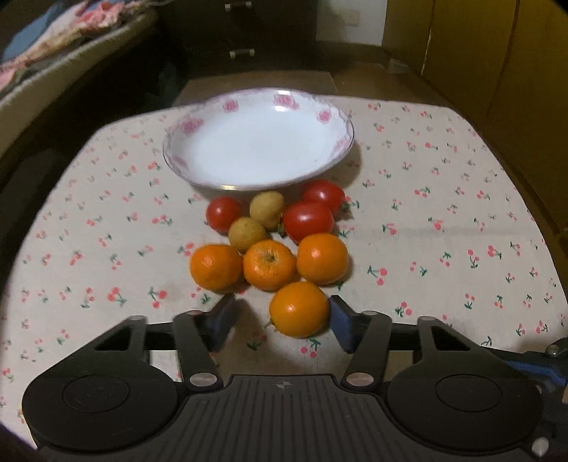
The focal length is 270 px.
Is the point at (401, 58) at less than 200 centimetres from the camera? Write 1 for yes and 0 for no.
1
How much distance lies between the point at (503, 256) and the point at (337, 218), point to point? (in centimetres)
The direct distance between the point at (503, 256) and the point at (337, 218) works out to 16.7 centimetres.
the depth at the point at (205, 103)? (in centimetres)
From where the picture was taken, the point at (205, 103) is about 27.8 centimetres away.
